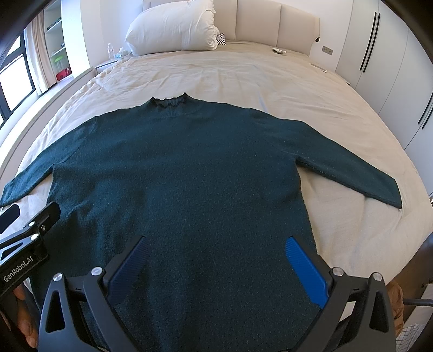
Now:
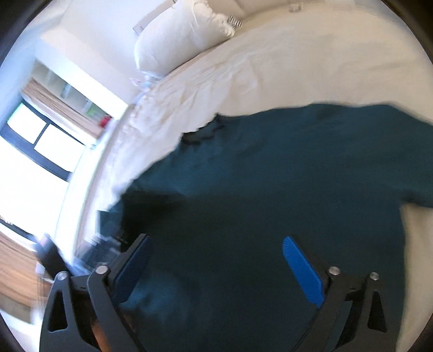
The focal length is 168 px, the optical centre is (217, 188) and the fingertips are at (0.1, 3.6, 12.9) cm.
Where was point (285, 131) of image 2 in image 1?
[228, 115]
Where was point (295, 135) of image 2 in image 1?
[234, 119]
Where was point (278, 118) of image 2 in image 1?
[226, 109]
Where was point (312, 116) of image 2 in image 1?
[248, 114]
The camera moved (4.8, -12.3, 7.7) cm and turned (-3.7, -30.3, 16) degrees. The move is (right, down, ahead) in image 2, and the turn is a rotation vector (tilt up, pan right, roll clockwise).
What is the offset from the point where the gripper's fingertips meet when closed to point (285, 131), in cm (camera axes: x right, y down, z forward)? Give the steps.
Match in image 1: (228, 115)
Lens distortion: noticeable, but triangulation still works here
Corrected for the turn = (228, 115) rotated by (3.7, 30.3, -16) degrees = (302, 74)
Shift in y = 74 - 131 = -57 px
Pixels from centre = 74 - 188 = -114 px
Depth = (focal length × move down - pixels from centre × move ahead) / shift = (168 × (-12.3) - (-114) × 7.7) / (-57) = (-2066.4 - (-877.8)) / (-57) = -1188.6 / (-57) = 20.9 cm
Right of the camera ≈ 9.3 cm
Down from the camera ≈ -7.9 cm
Offset = (right, down, depth) - fingertips = (9.3, -7.9, 20.9) - (0.1, 3.6, 12.9) = (9.2, -11.5, 8.0) cm
Between the fingers? no
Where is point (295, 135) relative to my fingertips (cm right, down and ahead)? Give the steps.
Match in image 1: (234, 119)
Lens distortion: noticeable, but triangulation still works here
Corrected for the turn = (234, 119) rotated by (3.7, 30.3, -16) degrees = (311, 74)
Shift in y = 74 - 135 = -61 px
Pixels from centre = 74 - 188 = -114 px
Depth = (focal length × move down - pixels from centre × move ahead) / shift = (168 × (-12.3) - (-114) × 7.7) / (-61) = (-2066.4 - (-877.8)) / (-61) = -1188.6 / (-61) = 19.5 cm
Right of the camera ≈ 10.1 cm
Down from the camera ≈ -6.9 cm
Offset = (right, down, depth) - fingertips = (10.1, -6.9, 19.5) - (0.1, 3.6, 12.9) = (10.0, -10.5, 6.6) cm
Between the fingers? no
